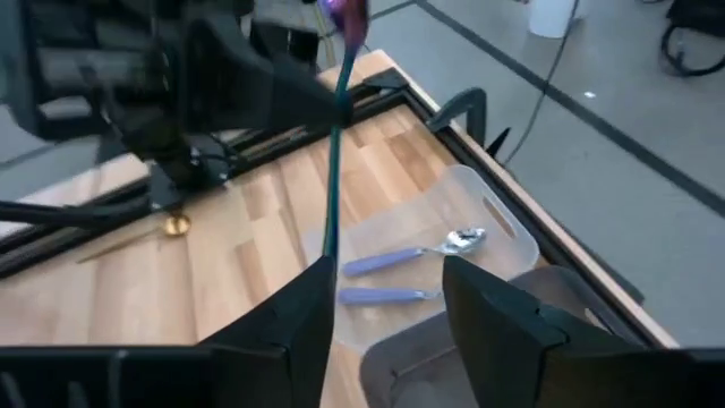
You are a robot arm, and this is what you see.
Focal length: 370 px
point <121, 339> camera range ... 44.0 centimetres.
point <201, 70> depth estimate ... 17.2 centimetres.
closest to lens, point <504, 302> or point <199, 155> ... Point <504, 302>.
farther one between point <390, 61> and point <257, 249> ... Point <390, 61>.
